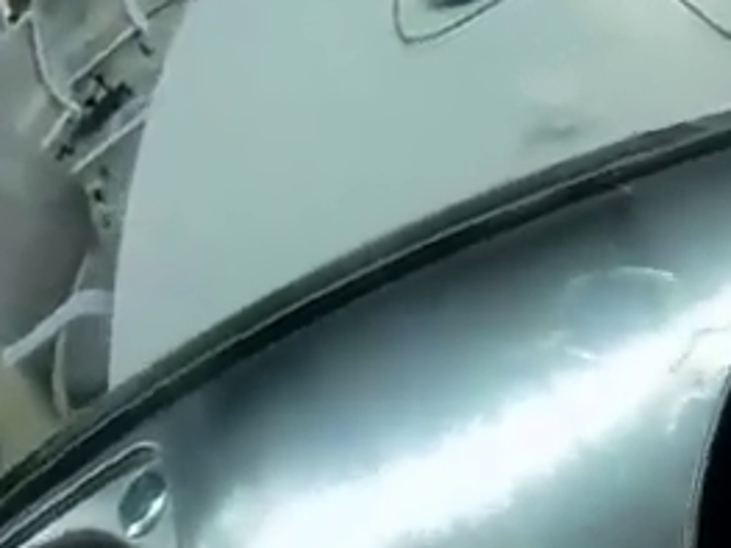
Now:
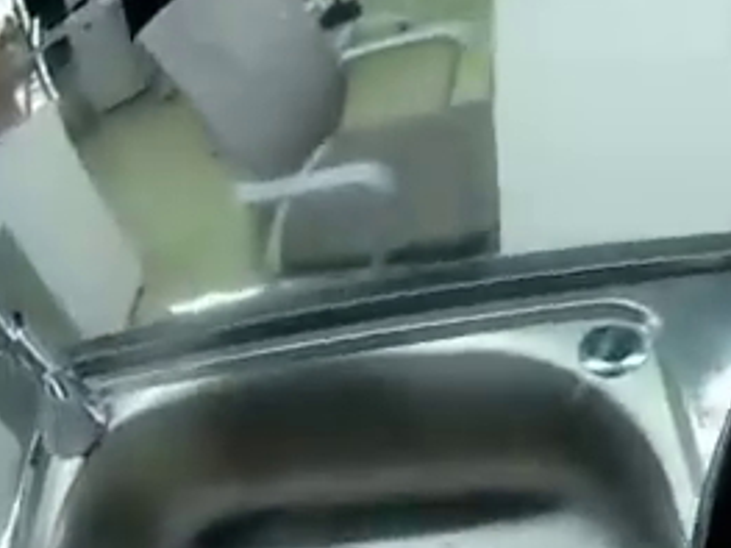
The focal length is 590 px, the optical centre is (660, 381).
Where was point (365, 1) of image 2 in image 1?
[132, 81]
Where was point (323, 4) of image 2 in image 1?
[78, 106]
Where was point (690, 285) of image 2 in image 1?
[198, 404]
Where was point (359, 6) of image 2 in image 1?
[129, 88]
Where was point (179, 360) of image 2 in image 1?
out of view
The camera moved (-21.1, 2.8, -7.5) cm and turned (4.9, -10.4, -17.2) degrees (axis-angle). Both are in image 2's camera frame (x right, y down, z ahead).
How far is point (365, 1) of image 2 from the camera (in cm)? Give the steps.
Match in image 1: (132, 81)
Lens distortion: too large to triangulate
Depth ≈ 262.3 cm
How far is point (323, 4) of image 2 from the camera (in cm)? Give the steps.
Match in image 1: (78, 106)
Lens distortion: too large to triangulate
Depth ≈ 177.3 cm
